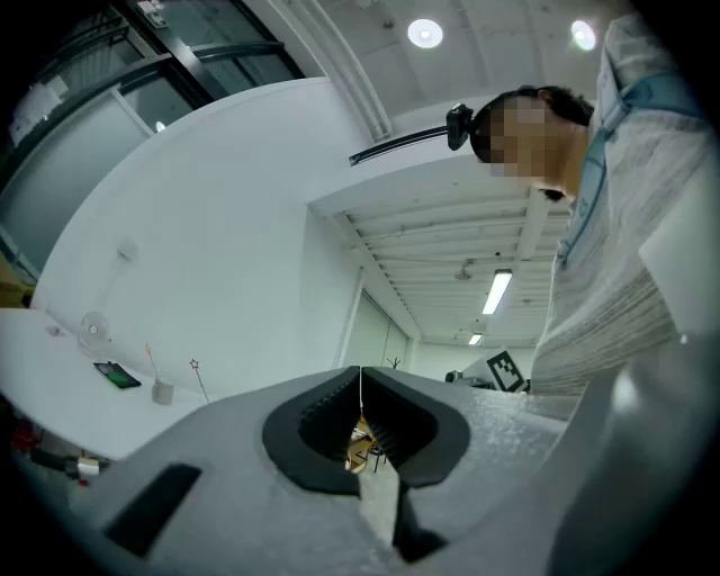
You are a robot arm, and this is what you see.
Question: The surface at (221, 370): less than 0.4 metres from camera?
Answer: no

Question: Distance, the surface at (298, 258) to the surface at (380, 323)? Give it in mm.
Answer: Straight line: 2283 millimetres.

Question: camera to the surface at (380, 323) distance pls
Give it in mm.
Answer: It's roughly 3243 millimetres from the lens.

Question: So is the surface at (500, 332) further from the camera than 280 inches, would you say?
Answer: no

